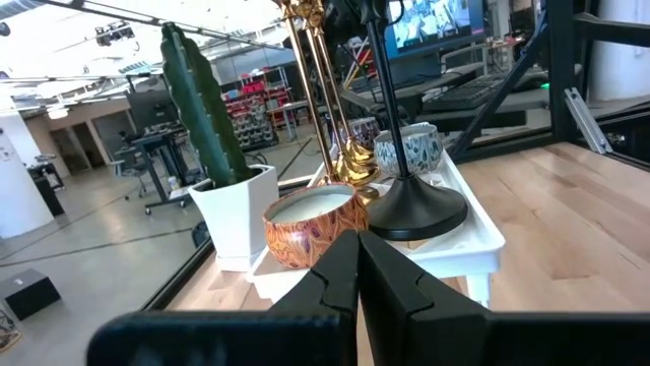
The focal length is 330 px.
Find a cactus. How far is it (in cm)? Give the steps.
Position in the image: (195, 89)
Edges: (179, 112), (220, 95)
Span in the image = √((220 − 179)² + (112 − 95)²) = 44 px
Real span ≈ 6.3 cm
Distance from the camera = focal length × real span / span in the image = 330 × 6.3 / 44 = 47.2 cm
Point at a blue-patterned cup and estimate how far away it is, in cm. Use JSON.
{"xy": [420, 137], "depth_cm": 28.6}
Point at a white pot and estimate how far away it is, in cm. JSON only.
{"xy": [234, 204], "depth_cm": 48.1}
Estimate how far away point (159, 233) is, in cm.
313.0
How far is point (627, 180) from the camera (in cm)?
44.8
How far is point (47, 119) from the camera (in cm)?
455.3
